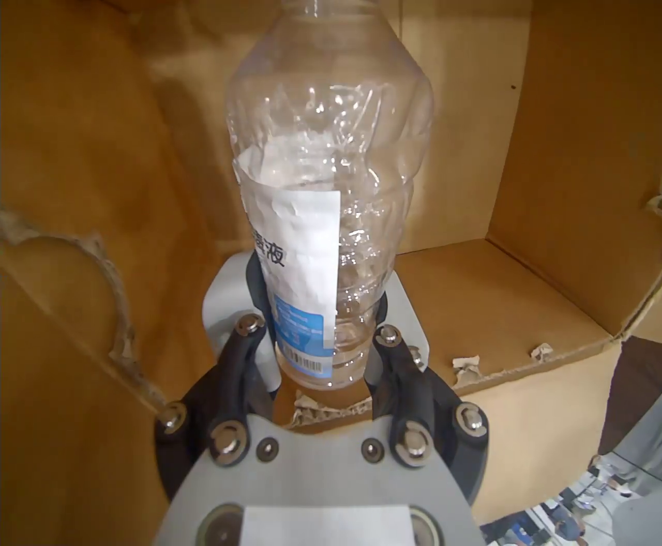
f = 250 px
Is the spot at pixel [445, 79] more than 290mm from where the picture was taken? Yes or no?
=> No.
which is deeper the spot at pixel [236, 213] or the spot at pixel [330, 110]
=> spot at pixel [236, 213]
Tell me if the spot at pixel [356, 110] is beyond 50mm from the camera. Yes or no?
=> Yes.
Depth estimate for the spot at pixel [348, 252], please. Use mm. Leave out the unit.
=> 80
So how far away from us is the spot at pixel [373, 197] in this picture in mm? Leave out the unit.
=> 71
How far back from the lens is the spot at pixel [183, 67] in mm? Leave out the unit.
=> 167
